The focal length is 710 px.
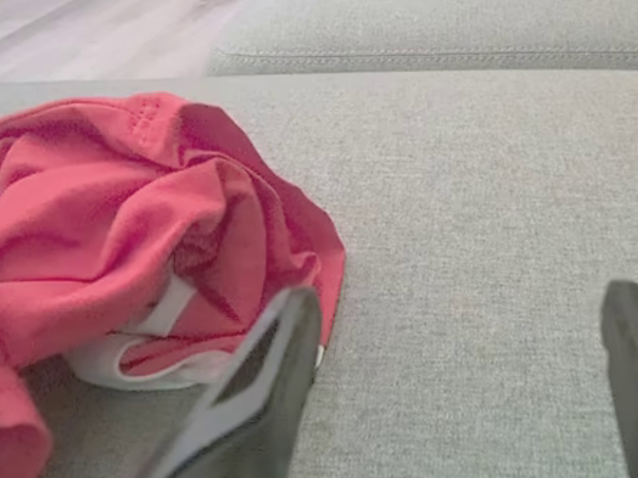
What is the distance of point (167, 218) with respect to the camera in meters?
0.192

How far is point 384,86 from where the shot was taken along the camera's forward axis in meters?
0.422

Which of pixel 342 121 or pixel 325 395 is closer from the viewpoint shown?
pixel 325 395

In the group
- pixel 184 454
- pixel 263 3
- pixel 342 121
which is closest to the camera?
pixel 184 454

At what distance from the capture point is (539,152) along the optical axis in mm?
316

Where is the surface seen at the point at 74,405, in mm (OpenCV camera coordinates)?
(-72, 50, 226)

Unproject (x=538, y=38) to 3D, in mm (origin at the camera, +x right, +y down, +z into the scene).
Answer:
(186, -173, 585)

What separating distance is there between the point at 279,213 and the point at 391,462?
0.271 feet

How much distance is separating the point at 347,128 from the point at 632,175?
142 mm

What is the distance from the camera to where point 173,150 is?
0.201m

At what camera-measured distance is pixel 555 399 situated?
0.198m

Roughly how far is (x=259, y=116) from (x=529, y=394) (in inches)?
9.20

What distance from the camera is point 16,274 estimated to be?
0.194 m

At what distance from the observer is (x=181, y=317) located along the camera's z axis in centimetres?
21.4

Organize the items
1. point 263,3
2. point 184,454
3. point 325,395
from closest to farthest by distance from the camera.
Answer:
point 184,454 → point 325,395 → point 263,3

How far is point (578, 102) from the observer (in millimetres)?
373

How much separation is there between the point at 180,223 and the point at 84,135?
0.177 feet

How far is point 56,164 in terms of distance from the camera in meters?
0.215

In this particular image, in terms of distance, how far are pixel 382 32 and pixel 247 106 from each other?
10.56 inches

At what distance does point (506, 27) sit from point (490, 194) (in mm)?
365

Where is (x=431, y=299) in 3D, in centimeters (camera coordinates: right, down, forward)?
(3.8, 2.1, 23.9)
